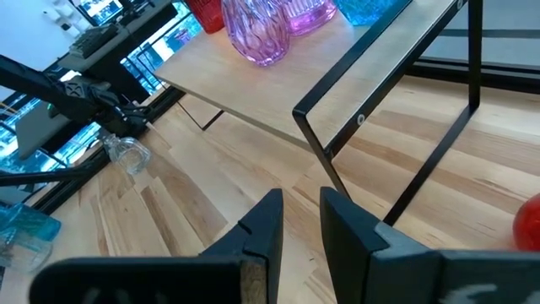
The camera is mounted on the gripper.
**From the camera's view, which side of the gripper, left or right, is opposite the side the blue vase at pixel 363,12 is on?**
Left

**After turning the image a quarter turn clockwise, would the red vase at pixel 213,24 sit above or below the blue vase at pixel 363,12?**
Above

